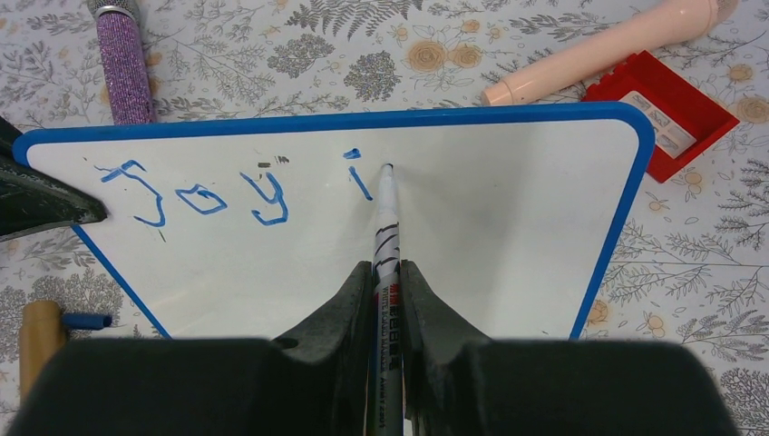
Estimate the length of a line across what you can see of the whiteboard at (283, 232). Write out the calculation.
True size ≈ 29.9 cm
Opposite edges: (85, 241), (624, 218)
Size in the image = √((624 − 85)² + (241 − 218)²) = 539 px
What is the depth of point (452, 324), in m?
0.088
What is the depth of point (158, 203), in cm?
20.6
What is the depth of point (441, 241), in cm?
20.8
